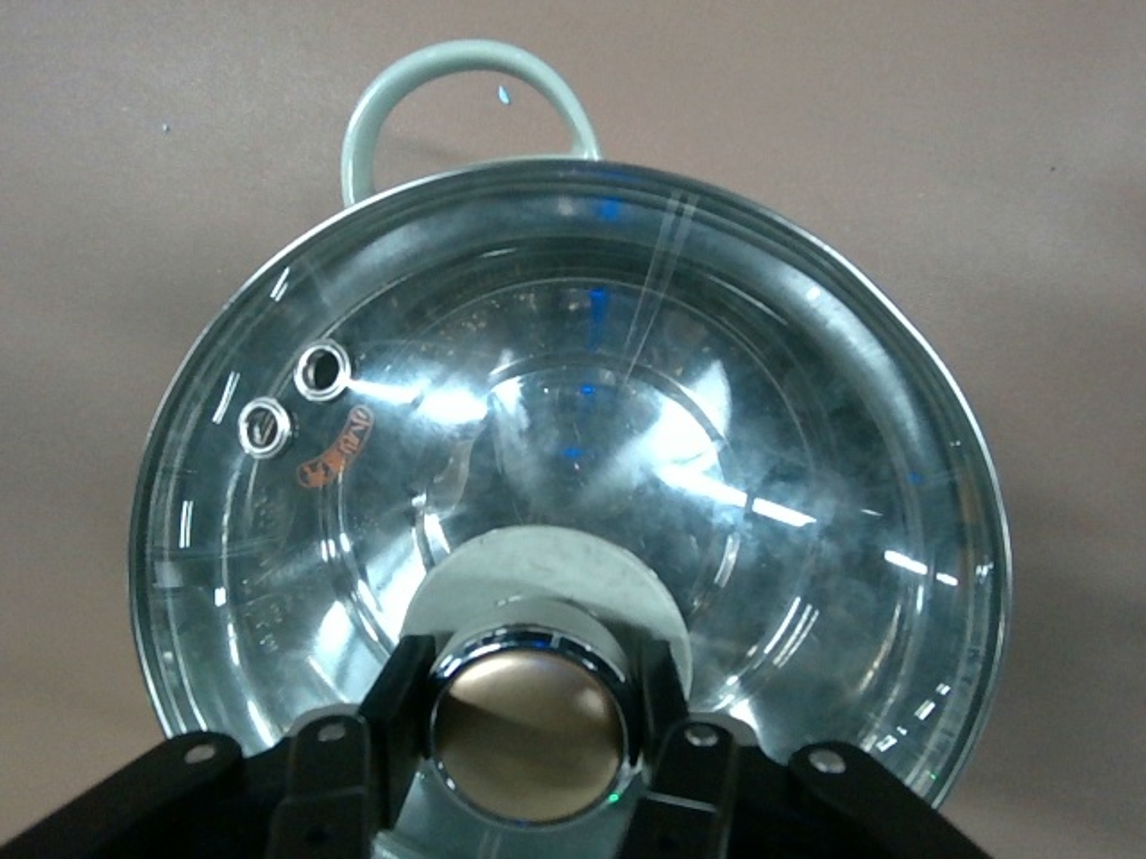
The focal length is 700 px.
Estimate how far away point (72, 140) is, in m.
0.31
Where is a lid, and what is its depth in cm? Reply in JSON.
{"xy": [606, 349], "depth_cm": 19.6}
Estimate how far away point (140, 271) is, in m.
0.31
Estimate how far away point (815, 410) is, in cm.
18.6
